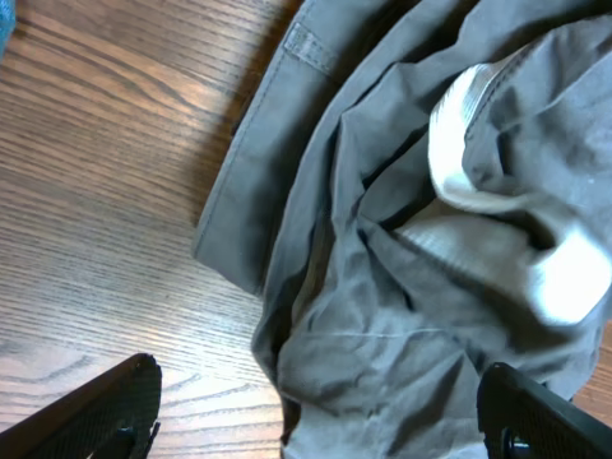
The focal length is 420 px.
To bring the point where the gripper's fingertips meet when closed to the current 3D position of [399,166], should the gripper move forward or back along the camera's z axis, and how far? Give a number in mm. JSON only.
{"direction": "forward", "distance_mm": 108}

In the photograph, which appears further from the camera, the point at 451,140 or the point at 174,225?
the point at 174,225

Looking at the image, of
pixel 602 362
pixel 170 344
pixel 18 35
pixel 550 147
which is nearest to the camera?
pixel 18 35

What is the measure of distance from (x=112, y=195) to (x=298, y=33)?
120 mm

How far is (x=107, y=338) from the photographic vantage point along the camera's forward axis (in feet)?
0.765

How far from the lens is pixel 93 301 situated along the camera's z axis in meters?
0.225

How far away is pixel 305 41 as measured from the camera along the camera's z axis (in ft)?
0.641

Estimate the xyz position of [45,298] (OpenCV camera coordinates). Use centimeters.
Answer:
(-13.5, 3.6, 21.9)

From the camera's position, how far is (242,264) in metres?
0.225

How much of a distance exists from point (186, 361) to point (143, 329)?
3.3 centimetres

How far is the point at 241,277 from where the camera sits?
8.97 inches

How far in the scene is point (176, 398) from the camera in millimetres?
255

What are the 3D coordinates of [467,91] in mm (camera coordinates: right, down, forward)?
(77, -66, 194)

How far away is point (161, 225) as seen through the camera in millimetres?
220

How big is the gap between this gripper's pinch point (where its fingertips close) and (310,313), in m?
0.103

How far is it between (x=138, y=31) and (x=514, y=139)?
192 mm

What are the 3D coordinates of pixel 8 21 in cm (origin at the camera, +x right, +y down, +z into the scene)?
(-11.5, -8.0, 16.3)

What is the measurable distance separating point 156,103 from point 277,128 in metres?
0.059

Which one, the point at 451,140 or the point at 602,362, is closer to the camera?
the point at 451,140

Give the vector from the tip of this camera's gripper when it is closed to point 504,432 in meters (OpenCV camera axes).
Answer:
(0.037, 0.007, -0.014)

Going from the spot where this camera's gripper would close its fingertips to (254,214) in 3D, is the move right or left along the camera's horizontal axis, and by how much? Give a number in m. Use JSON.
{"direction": "left", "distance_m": 0.029}

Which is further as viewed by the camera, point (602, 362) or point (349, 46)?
point (602, 362)

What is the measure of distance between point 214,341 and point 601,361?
1.036 feet

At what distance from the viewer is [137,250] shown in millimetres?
221

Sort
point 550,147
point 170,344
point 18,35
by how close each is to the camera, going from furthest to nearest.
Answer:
point 170,344
point 550,147
point 18,35

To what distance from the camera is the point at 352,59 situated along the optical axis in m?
0.202

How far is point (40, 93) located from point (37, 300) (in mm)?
104
